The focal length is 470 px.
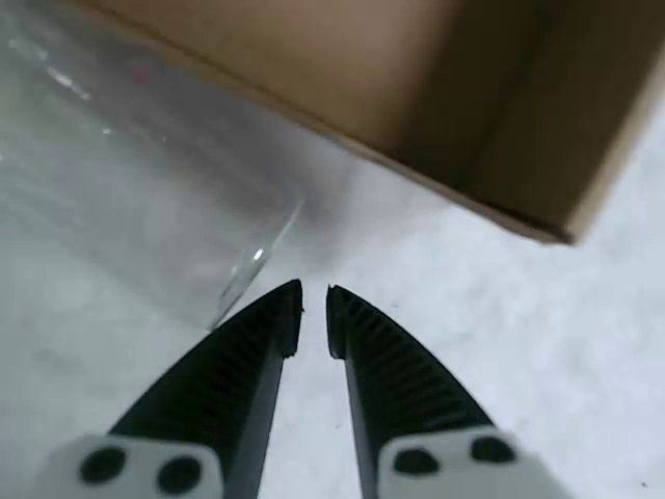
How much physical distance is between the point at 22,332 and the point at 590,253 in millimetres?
173

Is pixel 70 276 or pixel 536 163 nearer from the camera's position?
pixel 536 163

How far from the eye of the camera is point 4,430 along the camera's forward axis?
5.81 inches

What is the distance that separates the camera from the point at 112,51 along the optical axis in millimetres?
128

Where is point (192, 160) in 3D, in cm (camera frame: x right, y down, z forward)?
(-4.3, -2.5, 13.4)

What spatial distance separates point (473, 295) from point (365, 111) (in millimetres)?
64

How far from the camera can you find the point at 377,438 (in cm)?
8.3

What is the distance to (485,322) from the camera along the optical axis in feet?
0.47

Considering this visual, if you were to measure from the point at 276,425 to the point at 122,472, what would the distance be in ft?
0.28

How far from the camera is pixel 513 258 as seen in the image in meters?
0.14

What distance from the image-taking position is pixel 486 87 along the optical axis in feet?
0.44

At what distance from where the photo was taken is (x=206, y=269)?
14.0 centimetres

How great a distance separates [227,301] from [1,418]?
82 mm

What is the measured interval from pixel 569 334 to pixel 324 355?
77 millimetres

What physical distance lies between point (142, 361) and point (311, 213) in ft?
0.23

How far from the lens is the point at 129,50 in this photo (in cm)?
12.8

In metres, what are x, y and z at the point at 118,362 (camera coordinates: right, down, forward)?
(-0.069, 0.034, 0.144)

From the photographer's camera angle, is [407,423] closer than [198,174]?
Yes

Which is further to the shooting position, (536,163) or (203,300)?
(203,300)

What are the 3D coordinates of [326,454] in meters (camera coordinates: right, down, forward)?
(-0.005, 0.066, 0.152)

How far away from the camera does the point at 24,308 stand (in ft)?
0.46
